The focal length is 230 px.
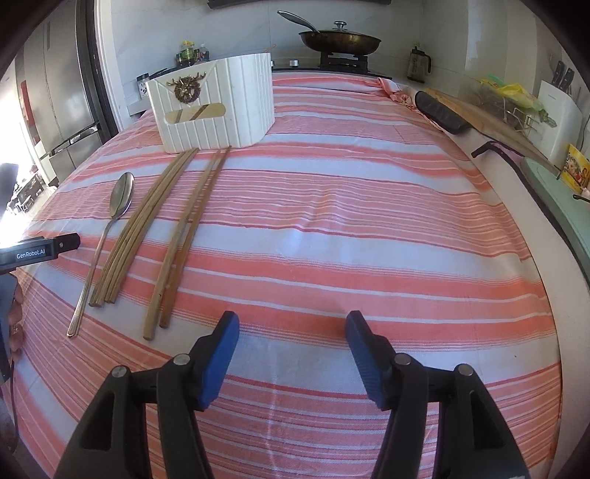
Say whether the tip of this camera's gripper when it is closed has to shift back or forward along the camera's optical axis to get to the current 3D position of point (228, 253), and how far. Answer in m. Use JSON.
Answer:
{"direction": "forward", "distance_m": 0.026}

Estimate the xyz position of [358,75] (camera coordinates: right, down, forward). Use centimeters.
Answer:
(20.7, -55.5, 51.2)

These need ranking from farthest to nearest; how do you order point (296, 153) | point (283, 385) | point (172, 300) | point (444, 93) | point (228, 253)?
point (444, 93)
point (296, 153)
point (228, 253)
point (172, 300)
point (283, 385)

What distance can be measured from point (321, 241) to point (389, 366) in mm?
103

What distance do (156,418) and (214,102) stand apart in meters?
0.302

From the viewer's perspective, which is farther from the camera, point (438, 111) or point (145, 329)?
point (438, 111)

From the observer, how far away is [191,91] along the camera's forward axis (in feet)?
0.658

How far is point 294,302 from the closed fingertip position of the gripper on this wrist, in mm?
9

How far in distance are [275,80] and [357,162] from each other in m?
0.494

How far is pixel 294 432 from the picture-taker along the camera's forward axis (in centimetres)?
8.4

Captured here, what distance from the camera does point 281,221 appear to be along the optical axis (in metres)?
0.173

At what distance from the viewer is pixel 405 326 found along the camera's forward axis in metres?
0.116

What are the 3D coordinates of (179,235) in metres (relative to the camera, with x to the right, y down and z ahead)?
(-0.090, -0.016, 0.166)

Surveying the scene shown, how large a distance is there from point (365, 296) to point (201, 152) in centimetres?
26.9

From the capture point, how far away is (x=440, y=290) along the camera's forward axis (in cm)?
12.8

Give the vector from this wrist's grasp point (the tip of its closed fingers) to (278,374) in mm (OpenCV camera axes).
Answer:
(-7, 25, -25)

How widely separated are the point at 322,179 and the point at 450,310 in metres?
0.160

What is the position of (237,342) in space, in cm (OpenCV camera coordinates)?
(-2.9, 4.8, 11.5)

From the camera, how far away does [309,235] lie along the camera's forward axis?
163 mm

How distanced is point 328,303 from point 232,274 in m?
0.064

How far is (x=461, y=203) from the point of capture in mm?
180

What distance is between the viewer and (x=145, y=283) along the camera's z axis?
0.458ft

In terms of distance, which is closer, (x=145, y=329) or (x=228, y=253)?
(x=145, y=329)

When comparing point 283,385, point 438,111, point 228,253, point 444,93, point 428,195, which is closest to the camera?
point 283,385

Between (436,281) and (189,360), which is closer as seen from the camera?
(189,360)

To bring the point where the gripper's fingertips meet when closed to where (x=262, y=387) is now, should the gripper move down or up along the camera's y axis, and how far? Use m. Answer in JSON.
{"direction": "down", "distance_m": 0.031}

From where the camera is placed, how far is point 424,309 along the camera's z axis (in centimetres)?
12.1
